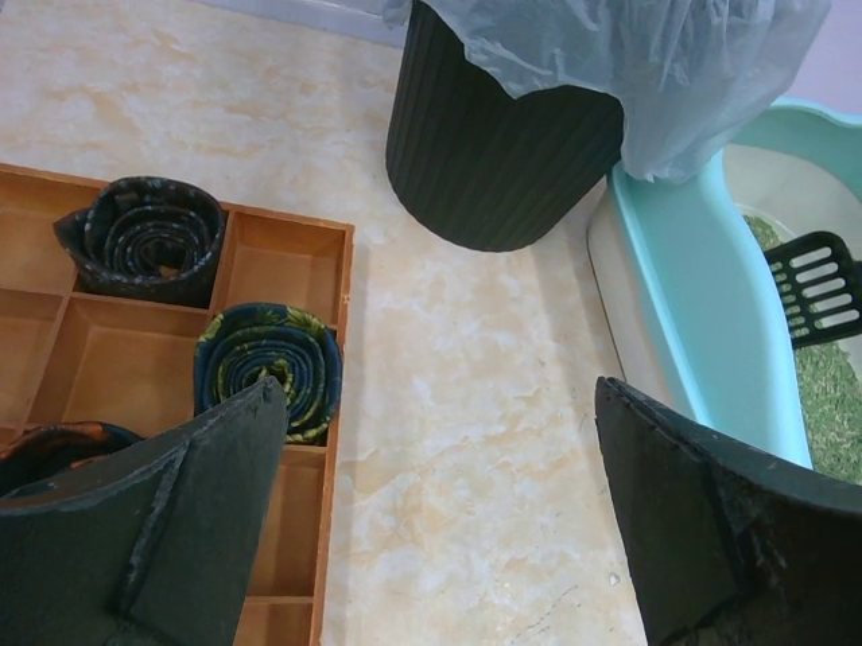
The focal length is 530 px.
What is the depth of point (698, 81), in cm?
28.0
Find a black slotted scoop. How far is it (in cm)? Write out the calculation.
Pixel: (815, 269)
Endpoints: (805, 234), (837, 340)
Apparent span = sqrt((837 - 805)**2 + (340 - 234)**2) = 111 px
Real span ~ 10.1 cm
Depth = focal length * real span / apparent span = 530 * 10.1 / 111 = 48.2 cm
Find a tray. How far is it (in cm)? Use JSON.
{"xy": [85, 355], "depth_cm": 34.9}
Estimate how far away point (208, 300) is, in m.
0.351
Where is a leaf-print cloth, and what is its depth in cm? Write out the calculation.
Pixel: (252, 342)
Endpoints: (196, 346), (339, 390)
Apparent span = sqrt((339 - 196)**2 + (390 - 346)**2) = 150 px
Real span ~ 8.9 cm
Depth = focal length * real span / apparent span = 530 * 8.9 / 150 = 31.4 cm
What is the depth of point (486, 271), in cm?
48.0
